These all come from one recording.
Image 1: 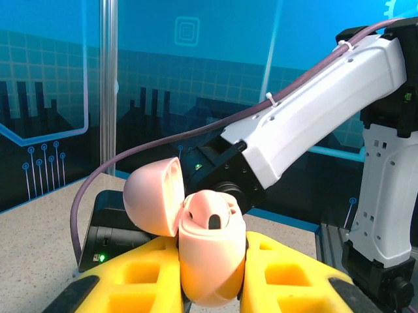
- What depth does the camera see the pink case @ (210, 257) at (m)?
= 0.068
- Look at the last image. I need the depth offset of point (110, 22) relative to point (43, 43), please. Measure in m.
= 0.142
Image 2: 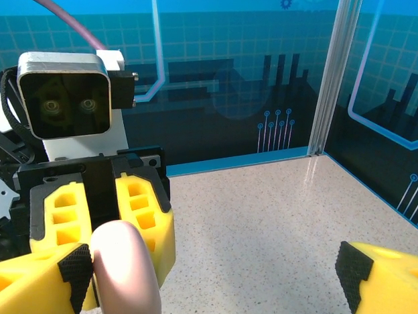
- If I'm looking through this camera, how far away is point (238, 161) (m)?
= 0.833
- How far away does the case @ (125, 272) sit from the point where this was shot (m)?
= 0.091
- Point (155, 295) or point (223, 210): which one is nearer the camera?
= point (155, 295)
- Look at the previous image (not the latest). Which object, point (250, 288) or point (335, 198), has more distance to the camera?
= point (335, 198)
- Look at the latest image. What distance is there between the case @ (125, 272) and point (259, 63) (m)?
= 0.716
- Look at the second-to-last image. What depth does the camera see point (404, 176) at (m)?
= 0.303
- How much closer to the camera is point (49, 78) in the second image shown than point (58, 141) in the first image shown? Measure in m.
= 0.593
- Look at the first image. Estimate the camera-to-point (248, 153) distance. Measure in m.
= 0.217
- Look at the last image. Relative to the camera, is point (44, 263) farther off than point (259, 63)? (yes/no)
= No
